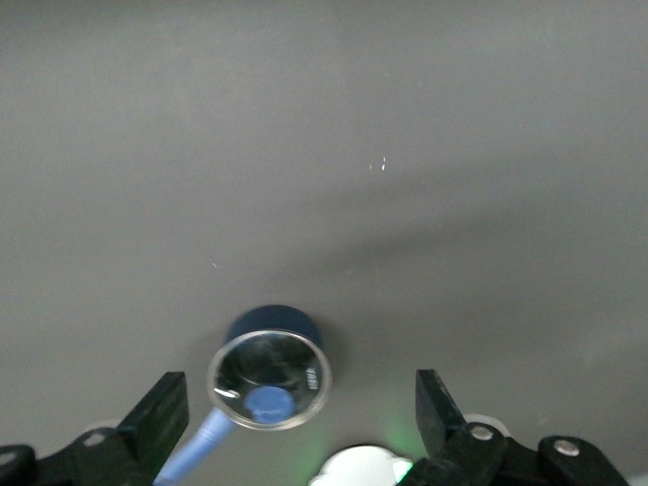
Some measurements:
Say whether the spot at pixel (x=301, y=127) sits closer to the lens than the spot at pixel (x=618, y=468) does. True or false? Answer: true
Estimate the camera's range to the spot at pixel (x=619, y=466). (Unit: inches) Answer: 32.4 inches
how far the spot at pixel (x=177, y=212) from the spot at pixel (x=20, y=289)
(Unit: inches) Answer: 10.3 inches
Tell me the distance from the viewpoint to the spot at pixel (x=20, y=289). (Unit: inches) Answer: 22.4 inches
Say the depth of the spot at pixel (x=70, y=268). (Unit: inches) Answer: 22.3 inches
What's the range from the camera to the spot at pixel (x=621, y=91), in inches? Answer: 22.0 inches
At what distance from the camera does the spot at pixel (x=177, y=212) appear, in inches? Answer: 21.8 inches
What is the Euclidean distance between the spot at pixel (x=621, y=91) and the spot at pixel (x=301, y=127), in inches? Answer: 18.2 inches
